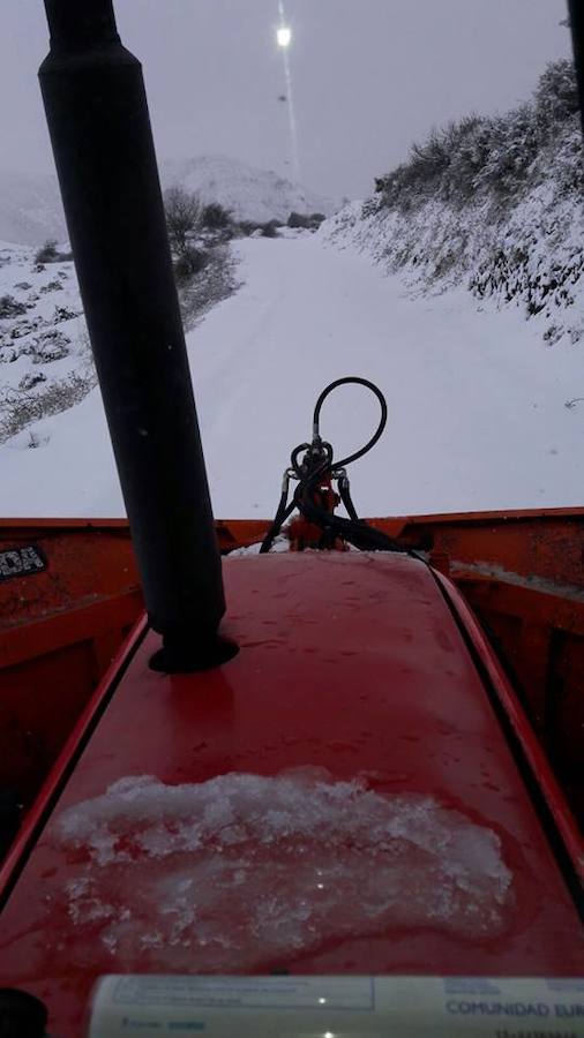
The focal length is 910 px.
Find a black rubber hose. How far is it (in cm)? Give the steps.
Pixel: (380, 427)
Opposite edges: (349, 375), (356, 460)
Span in pixels = √((356 − 349)² + (460 − 375)²) = 85 px
Physical span ≈ 28.0 cm
Depth = focal length × physical span ÷ span in pixels = 910 × 28.0 ÷ 85 = 299.8 cm
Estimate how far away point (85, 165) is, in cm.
211.0
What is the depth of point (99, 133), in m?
2.11
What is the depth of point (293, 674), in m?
2.33
